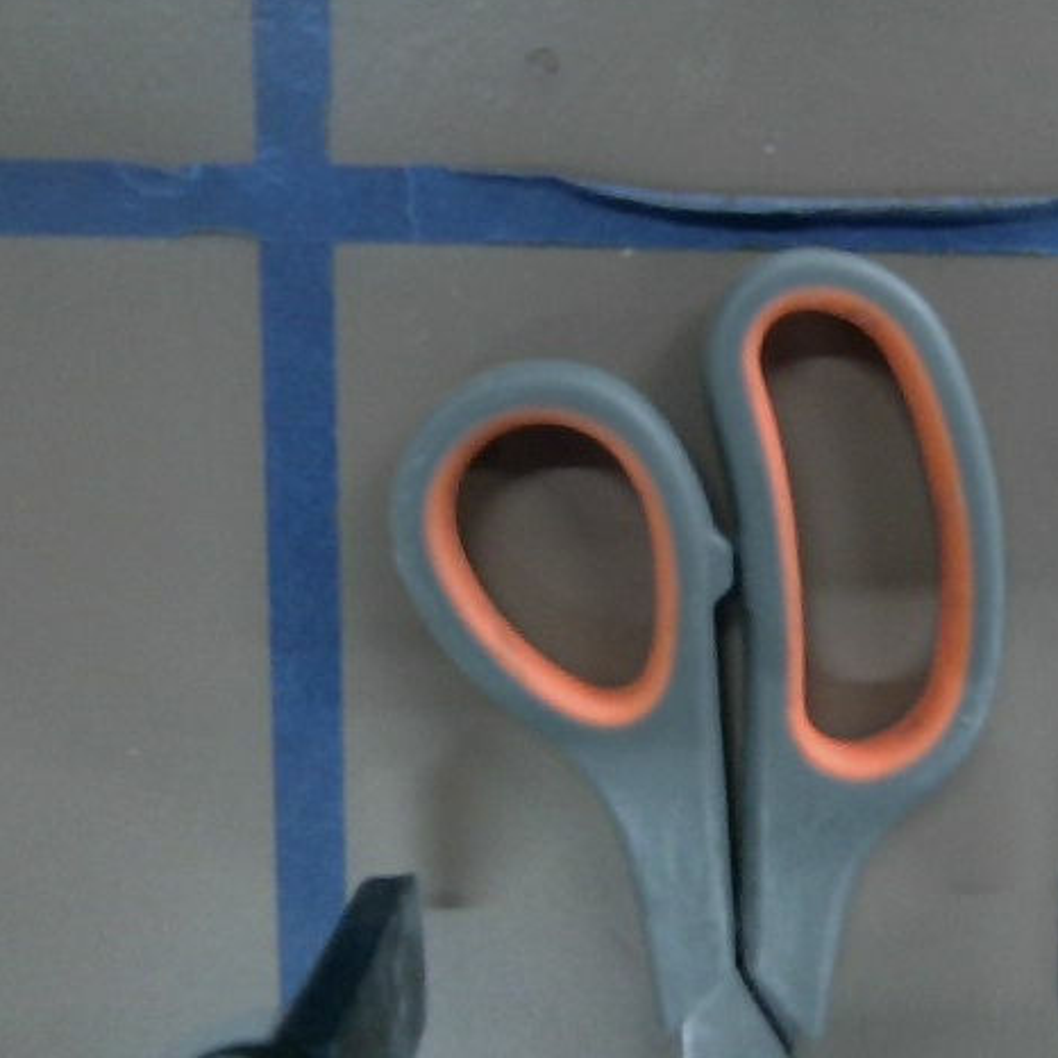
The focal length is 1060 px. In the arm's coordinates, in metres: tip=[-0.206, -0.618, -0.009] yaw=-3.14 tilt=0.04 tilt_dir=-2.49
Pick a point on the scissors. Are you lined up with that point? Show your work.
Scissors: at (745, 938)
Going straight down, the gripper lands at: (734, 895)
Offset right in the picture ≈ 0.000 m
Offset up in the picture ≈ 0.001 m
Picture right, in the arm's axes = (cos(yaw), sin(yaw)) = (cos(-3.14), sin(-3.14)) = (-1.000, -0.002)
Picture up, in the arm's axes = (-sin(yaw), cos(yaw)) = (0.002, -1.000)
Move = offset right × picture right + offset up × picture up = 0.000 × (-1.000, -0.002) + 0.001 × (0.002, -1.000) = (0.000, -0.001) m
Goal = tip + move = (-0.206, -0.618) + (0.000, -0.001) = (-0.206, -0.619) m
Distance to move = √(0.000² + (-0.001)²) = 0.001 m
Lined up (within 0.02 m)? 0.001 < 0.02, so yes
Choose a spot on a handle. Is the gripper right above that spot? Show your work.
Handle: at (825, 795)
Going straight down, the gripper lands at: (734, 895)
Offset right in the picture ≈ 0.011 m
Offset up in the picture ≈ 0.022 m
Picture right, in the arm's axes = (cos(yaw), sin(yaw)) = (cos(-3.14), sin(-3.14)) = (-1.000, -0.002)
Picture up, in the arm's axes = (-sin(yaw), cos(yaw)) = (0.002, -1.000)
Move = offset right × picture right + offset up × picture up = 0.011 × (-1.000, -0.002) + 0.022 × (0.002, -1.000) = (-0.011, -0.022) m
Goal = tip + move = (-0.206, -0.618) + (-0.011, -0.022) = (-0.217, -0.640) m
Distance to move = √((-0.011)² + (-0.022)²) = 0.025 m
Lined up (within 0.02 m)? 0.025 ≥ 0.02, so no
